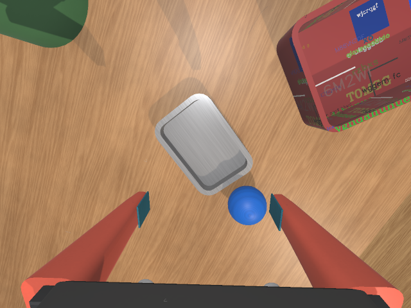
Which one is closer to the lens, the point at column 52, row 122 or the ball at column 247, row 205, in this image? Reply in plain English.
The nearer one is the ball at column 247, row 205.
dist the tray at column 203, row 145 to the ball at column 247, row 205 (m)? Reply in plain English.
Close to 0.075 metres.
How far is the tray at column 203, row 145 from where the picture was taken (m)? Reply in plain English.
0.209 metres, roughly.
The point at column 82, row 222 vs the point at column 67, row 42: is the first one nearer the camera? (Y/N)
N
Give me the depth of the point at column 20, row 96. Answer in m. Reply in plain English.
0.211 metres.
